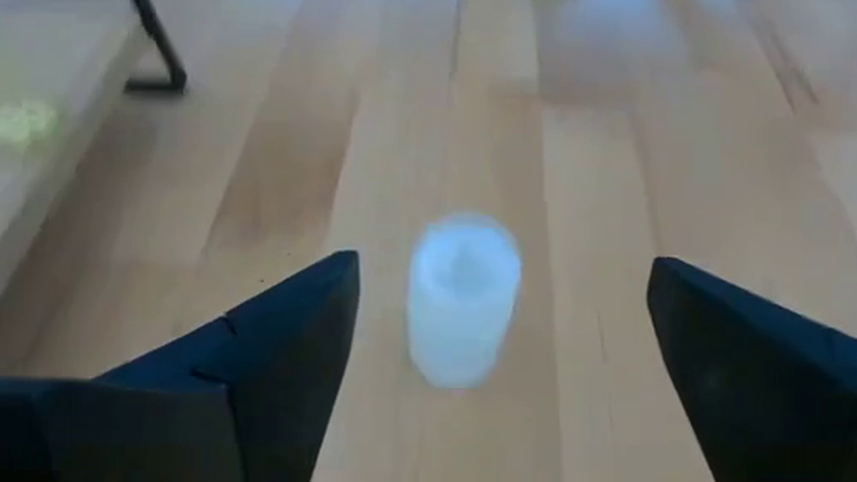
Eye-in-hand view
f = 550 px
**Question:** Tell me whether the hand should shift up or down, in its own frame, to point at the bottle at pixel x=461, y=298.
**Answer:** down

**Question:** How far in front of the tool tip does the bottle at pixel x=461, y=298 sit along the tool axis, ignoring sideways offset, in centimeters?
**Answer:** 3.8 centimeters

